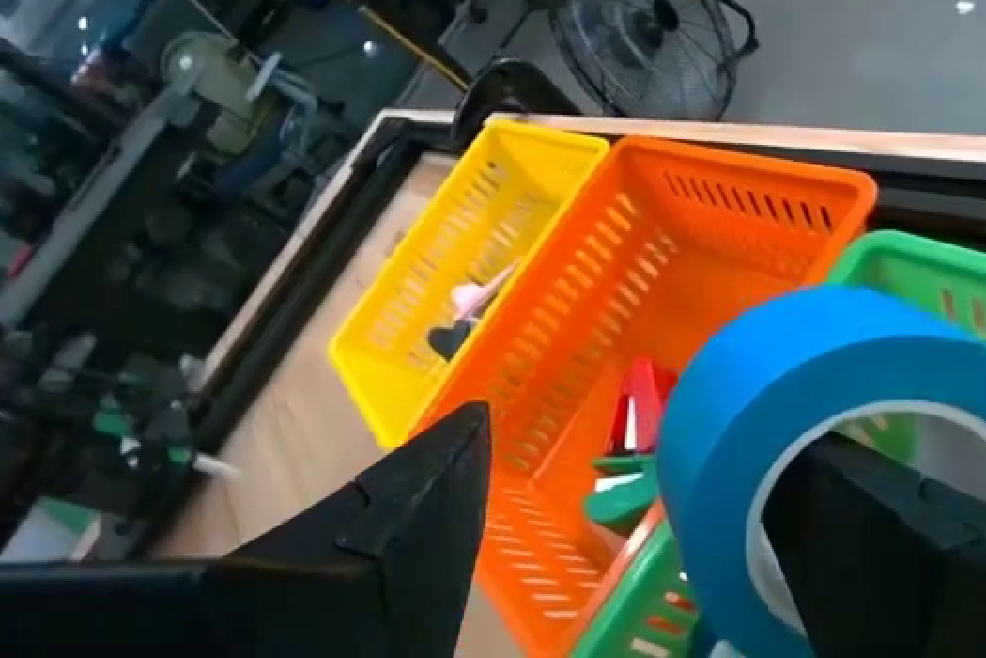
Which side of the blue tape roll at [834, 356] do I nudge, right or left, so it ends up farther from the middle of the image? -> Left
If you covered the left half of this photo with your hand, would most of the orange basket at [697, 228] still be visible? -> Yes
